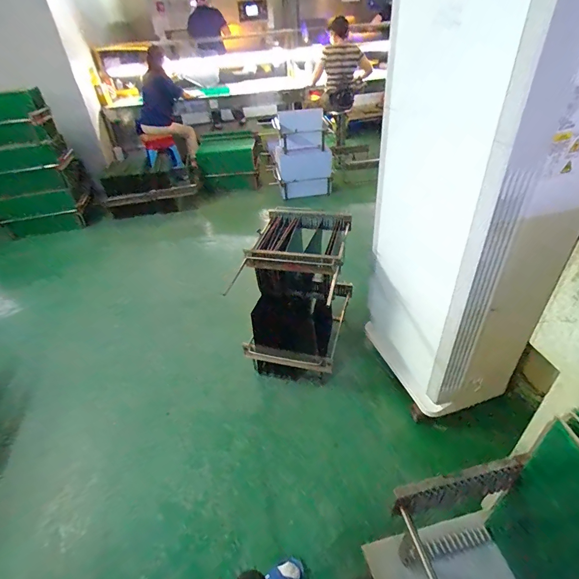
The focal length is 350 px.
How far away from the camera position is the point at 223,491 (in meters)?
1.37

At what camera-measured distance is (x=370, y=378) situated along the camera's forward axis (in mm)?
1821

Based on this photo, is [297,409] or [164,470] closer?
[164,470]

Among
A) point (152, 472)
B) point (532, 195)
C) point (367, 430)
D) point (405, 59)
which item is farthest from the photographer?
point (367, 430)

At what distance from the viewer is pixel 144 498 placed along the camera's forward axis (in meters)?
1.37

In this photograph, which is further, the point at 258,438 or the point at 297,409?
the point at 297,409

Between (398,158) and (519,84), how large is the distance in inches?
23.04

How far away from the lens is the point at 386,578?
697 millimetres

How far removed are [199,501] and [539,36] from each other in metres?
1.70

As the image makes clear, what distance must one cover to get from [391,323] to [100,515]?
1433mm

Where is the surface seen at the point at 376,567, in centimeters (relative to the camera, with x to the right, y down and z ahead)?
(17.5, 56.1, 71.4)

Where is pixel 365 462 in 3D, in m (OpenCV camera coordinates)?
(0.316, 0.721, 1.480)

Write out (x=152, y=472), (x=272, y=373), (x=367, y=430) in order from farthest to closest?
(x=272, y=373) → (x=367, y=430) → (x=152, y=472)

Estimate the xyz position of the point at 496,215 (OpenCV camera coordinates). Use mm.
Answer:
(555, -197, 949)

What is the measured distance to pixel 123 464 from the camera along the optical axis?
1.43 metres

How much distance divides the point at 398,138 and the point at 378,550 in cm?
125.5

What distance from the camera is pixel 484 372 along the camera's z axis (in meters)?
1.45

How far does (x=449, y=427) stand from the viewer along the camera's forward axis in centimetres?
146.3

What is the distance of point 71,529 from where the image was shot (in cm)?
129.3

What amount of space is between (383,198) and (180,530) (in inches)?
59.60

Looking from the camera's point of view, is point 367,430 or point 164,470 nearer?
point 164,470

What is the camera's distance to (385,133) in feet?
4.30

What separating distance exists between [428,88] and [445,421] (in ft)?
4.17
